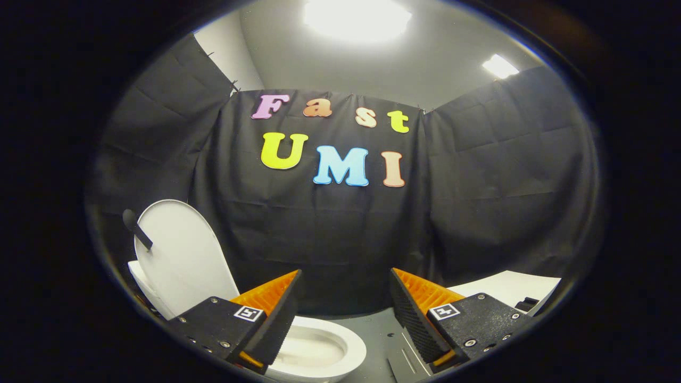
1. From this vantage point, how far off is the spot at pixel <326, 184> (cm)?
The depth is 109.9 cm.
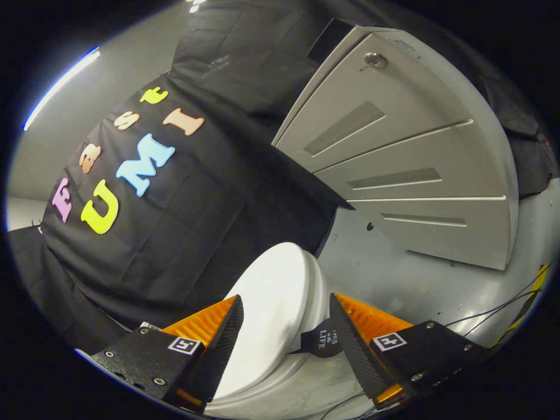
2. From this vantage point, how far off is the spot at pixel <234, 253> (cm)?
The depth is 105.3 cm.
